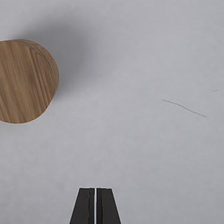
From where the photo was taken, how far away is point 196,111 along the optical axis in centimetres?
20.4

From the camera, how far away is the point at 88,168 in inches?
8.42

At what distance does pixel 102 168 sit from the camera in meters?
0.215

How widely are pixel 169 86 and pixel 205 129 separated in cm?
5.4

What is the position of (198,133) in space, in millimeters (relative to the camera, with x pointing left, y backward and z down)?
(-78, -211, 20)

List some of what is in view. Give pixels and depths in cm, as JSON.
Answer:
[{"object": "cylinder", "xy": [13, 80], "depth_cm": 14.7}]

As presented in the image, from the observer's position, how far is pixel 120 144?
20.8cm

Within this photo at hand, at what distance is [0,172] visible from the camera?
0.207 metres

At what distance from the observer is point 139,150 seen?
0.695 feet

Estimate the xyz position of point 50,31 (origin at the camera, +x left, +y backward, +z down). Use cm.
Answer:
(4.7, -17.0, -6.1)

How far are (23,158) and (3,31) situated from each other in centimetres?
11.1

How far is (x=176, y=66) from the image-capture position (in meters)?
0.189

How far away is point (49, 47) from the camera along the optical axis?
0.174 meters
